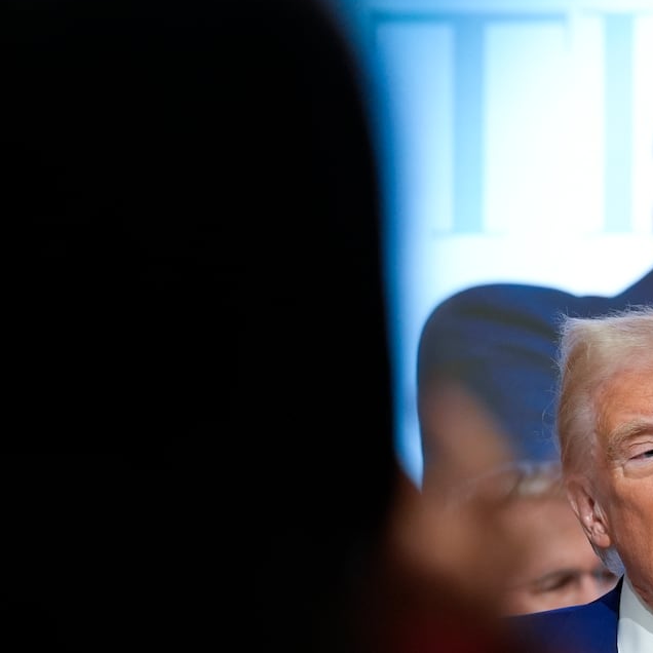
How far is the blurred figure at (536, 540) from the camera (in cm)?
1174.3
